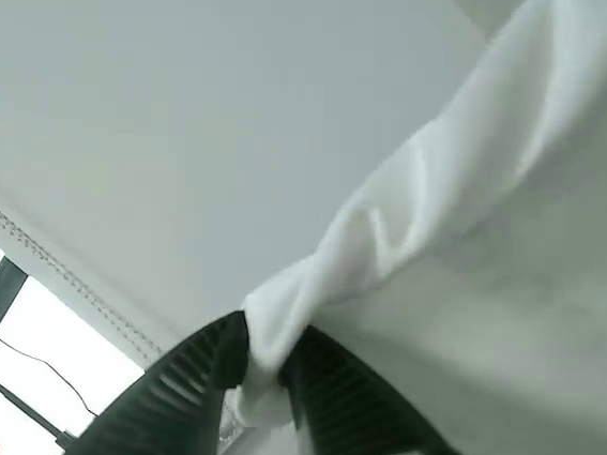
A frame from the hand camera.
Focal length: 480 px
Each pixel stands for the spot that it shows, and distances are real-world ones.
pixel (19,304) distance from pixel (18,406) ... 13.7 inches
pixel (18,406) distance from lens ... 58.5 inches
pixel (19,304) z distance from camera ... 55.5 inches
